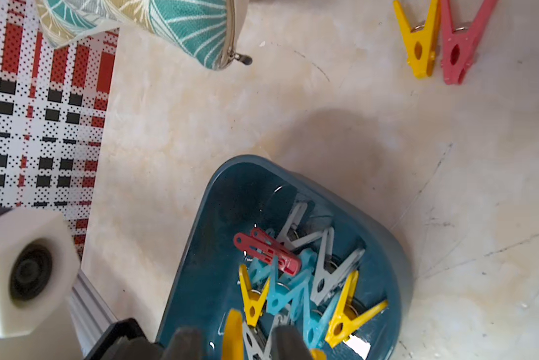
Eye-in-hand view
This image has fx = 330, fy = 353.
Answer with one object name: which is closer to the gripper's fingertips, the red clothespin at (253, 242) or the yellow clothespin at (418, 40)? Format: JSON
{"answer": "red clothespin"}
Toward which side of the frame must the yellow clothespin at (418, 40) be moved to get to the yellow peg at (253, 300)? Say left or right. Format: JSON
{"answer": "left"}
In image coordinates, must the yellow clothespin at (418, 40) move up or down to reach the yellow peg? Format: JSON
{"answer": "down"}
